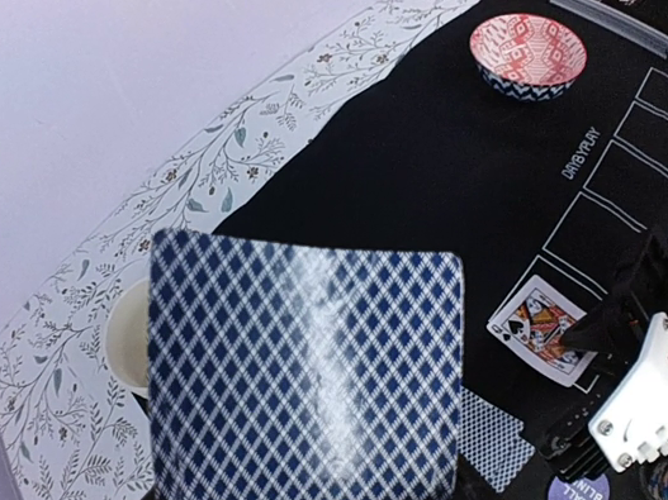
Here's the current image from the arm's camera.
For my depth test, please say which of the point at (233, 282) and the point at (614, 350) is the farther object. point at (614, 350)
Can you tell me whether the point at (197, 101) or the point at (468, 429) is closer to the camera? point at (468, 429)
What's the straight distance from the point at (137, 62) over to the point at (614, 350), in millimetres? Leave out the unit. 481
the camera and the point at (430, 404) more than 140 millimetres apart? no
